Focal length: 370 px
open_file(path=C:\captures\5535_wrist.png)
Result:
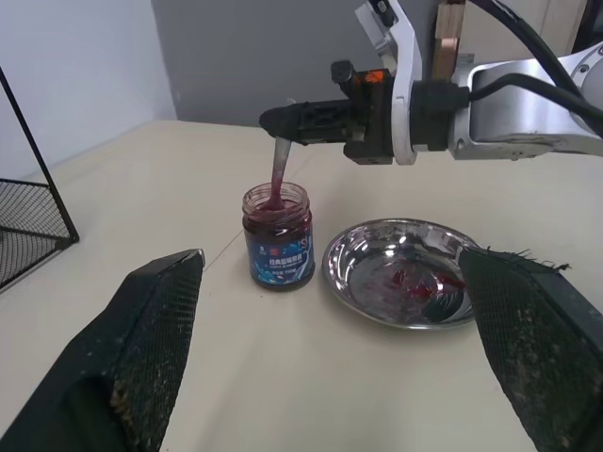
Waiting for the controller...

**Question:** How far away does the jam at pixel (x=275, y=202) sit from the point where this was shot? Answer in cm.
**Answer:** 29.9 cm

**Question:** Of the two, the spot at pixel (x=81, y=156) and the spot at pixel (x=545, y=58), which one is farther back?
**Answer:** The spot at pixel (x=81, y=156)

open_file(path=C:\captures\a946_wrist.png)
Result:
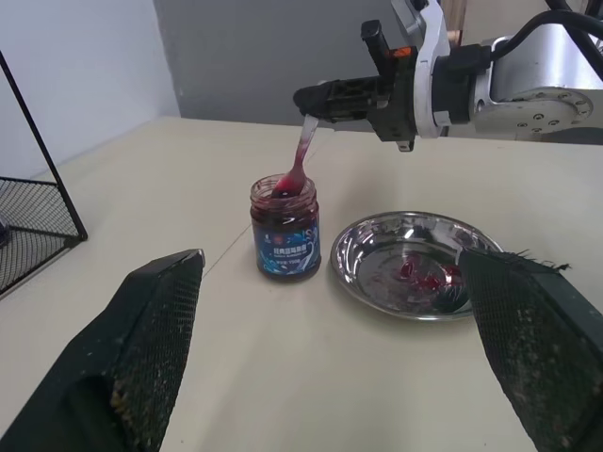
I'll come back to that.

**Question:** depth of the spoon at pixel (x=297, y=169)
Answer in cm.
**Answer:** 30.2 cm

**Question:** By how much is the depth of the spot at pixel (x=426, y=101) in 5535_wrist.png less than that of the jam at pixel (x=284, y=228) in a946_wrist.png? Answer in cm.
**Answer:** 6.7 cm

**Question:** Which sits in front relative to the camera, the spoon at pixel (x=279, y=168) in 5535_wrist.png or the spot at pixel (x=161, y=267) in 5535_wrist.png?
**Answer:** The spot at pixel (x=161, y=267) in 5535_wrist.png

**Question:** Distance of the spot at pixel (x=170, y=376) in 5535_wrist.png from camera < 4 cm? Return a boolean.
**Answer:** False

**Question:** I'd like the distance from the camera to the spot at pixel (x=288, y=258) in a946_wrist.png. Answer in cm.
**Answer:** 31.6 cm

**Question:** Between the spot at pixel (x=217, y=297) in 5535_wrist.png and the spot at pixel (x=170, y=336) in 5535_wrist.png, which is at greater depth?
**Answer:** The spot at pixel (x=217, y=297) in 5535_wrist.png

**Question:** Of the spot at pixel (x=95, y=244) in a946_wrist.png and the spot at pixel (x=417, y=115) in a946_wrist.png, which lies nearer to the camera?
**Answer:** The spot at pixel (x=417, y=115) in a946_wrist.png

